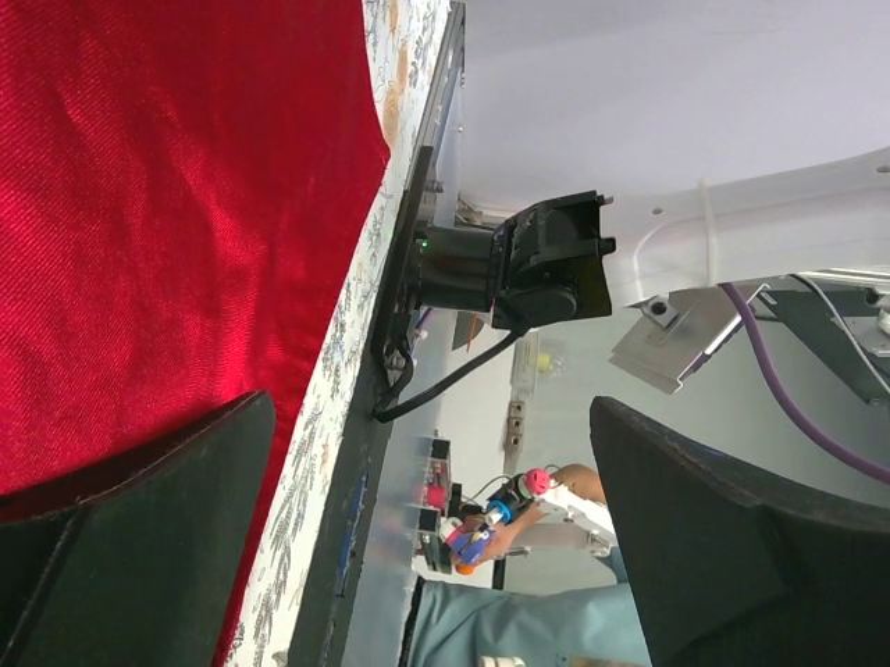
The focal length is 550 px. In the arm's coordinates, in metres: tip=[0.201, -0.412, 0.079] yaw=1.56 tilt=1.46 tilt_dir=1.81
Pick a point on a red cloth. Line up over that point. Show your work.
Red cloth: at (192, 149)
Going straight down, the gripper lands at: (229, 386)
Error right in the image ≈ 0.008 m, after correcting for the viewing angle (in raw pixels, the point is left of the landing spot)
Error up in the image ≈ 0.065 m
Image right, in the arm's axes = (cos(yaw), sin(yaw)) = (cos(1.56), sin(1.56)) = (0.011, 1.000)
Image up, in the arm's axes = (-sin(yaw), cos(yaw)) = (-1.000, 0.011)
Move = error right · image right + error up · image up = 0.008 · (0.011, 1.000) + 0.065 · (-1.000, 0.011) = (-0.065, 0.009) m
Goal = tip + move = (0.201, -0.412) + (-0.065, 0.009) = (0.136, -0.403) m
Length of the move = √((-0.065)² + 0.009²) = 0.066 m
Lined up to begin with (within 0.02 m)? 0.066 ≥ 0.02, so no
